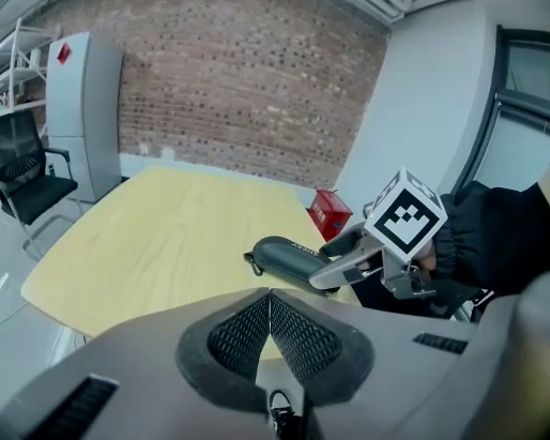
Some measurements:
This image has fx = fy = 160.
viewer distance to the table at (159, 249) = 0.25 metres
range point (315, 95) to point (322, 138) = 0.46 metres
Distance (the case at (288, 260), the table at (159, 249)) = 0.22 metres
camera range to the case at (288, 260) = 0.25 metres
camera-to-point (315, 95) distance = 1.33 metres
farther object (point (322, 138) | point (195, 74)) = point (322, 138)
